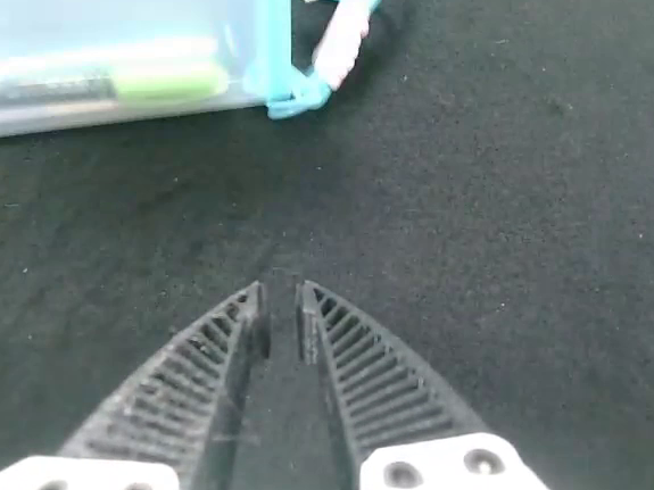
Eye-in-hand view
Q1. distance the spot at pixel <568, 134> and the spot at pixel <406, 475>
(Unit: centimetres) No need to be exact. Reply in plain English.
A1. The Euclidean distance from the spot at pixel <568, 134> to the spot at pixel <406, 475> measures 21 cm.

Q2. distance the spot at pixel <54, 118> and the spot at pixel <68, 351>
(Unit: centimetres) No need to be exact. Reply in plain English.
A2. The Euclidean distance from the spot at pixel <54, 118> to the spot at pixel <68, 351> measures 10 cm.

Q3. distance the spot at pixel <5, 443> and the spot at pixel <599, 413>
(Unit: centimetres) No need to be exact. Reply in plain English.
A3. The Euclidean distance from the spot at pixel <5, 443> to the spot at pixel <599, 413> measures 20 cm.

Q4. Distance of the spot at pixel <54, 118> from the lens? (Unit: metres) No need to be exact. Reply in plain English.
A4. The spot at pixel <54, 118> has a depth from the camera of 0.22 m.

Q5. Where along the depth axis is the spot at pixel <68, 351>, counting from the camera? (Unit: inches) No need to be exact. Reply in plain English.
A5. The spot at pixel <68, 351> sits 7 in from the camera.

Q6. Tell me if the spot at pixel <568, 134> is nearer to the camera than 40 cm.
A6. yep

